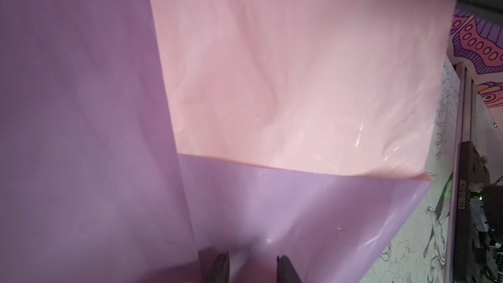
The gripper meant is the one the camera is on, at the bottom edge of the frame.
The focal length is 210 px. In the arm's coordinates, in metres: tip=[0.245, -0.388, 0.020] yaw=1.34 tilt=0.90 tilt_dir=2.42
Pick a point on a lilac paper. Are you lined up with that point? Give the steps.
Lilac paper: at (296, 223)
Going straight down, the gripper lands at: (242, 266)
Offset right in the image ≈ 0.027 m
Offset up in the image ≈ 0.018 m
Image right, in the arm's axes = (cos(yaw), sin(yaw)) = (cos(1.34), sin(1.34)) = (0.229, 0.973)
Image up, in the arm's axes = (-sin(yaw), cos(yaw)) = (-0.973, 0.229)
Move = offset right × image right + offset up × image up = 0.027 × (0.229, 0.973) + 0.018 × (-0.973, 0.229) = (-0.011, 0.030) m
Target = tip + move = (0.245, -0.388) + (-0.011, 0.030) = (0.234, -0.358) m
Length of the move = √((-0.011)² + 0.030²) = 0.032 m
Lined up (within 0.02 m)? 0.032 ≥ 0.02, so no
